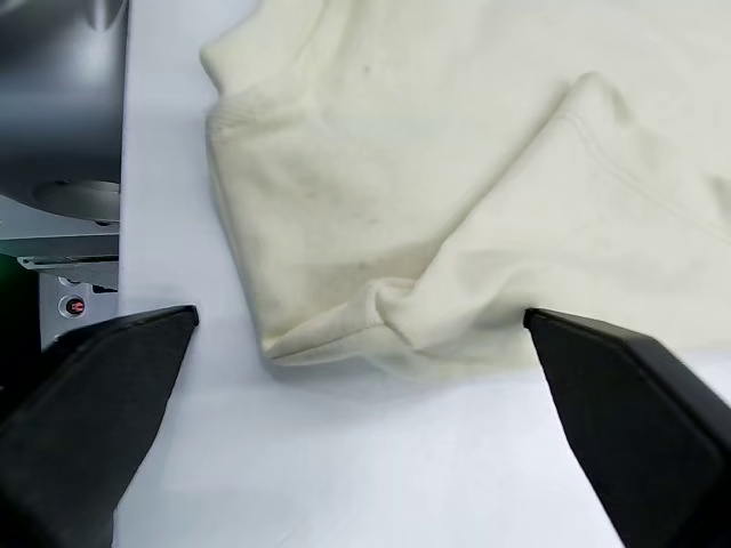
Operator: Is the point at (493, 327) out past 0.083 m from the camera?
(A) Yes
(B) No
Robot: A
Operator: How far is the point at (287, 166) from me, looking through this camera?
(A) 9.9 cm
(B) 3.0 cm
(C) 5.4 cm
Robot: A
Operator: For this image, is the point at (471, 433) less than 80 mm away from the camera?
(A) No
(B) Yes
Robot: A
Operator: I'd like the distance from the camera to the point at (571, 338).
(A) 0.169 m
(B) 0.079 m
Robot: B
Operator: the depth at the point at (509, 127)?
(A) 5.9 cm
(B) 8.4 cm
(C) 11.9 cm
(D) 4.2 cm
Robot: C
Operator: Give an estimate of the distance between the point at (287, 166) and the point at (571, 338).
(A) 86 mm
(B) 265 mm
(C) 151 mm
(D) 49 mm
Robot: A
